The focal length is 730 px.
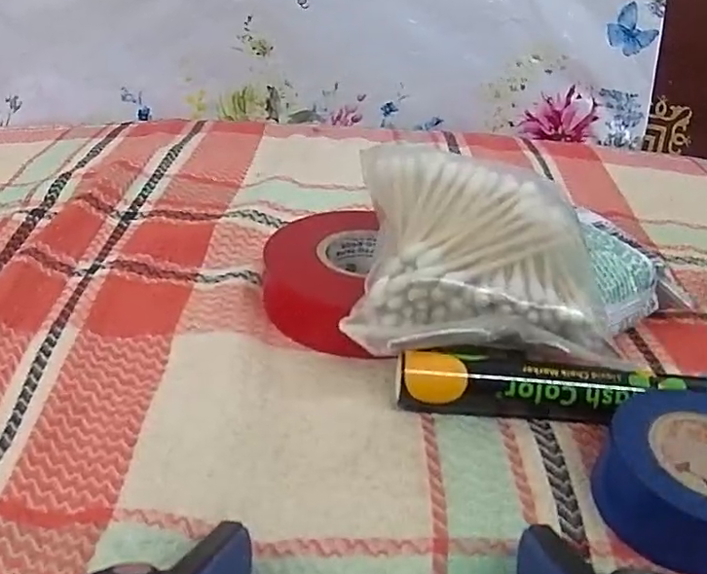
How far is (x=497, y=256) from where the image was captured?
0.209 meters

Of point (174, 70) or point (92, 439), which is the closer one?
point (92, 439)

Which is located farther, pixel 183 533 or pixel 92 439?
pixel 92 439

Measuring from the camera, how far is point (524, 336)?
194 millimetres

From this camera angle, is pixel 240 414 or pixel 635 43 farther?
pixel 635 43

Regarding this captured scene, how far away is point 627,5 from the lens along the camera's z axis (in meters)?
0.427

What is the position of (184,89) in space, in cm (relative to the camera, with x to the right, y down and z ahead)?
(-10.9, -12.9, 44.9)

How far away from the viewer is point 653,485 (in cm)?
15.4

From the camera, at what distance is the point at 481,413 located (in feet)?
0.644

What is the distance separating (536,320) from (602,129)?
31.6cm

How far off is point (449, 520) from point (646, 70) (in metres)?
0.391

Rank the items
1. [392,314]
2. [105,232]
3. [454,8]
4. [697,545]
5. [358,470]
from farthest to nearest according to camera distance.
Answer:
1. [454,8]
2. [105,232]
3. [392,314]
4. [358,470]
5. [697,545]

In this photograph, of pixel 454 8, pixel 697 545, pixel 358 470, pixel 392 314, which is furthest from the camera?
pixel 454 8

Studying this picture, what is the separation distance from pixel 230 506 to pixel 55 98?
1.236ft

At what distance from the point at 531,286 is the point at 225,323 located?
0.317 ft

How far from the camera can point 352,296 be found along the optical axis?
0.223 meters

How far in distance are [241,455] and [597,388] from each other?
0.098 m

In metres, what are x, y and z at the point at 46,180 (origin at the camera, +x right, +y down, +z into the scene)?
(-0.148, -0.054, 0.327)

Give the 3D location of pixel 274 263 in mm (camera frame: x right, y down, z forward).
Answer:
(-26, -8, 239)

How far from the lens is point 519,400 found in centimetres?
19.3

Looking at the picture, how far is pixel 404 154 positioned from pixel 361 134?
0.577 feet

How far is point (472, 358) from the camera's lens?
195 mm

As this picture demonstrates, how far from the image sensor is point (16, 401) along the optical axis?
19.0 cm
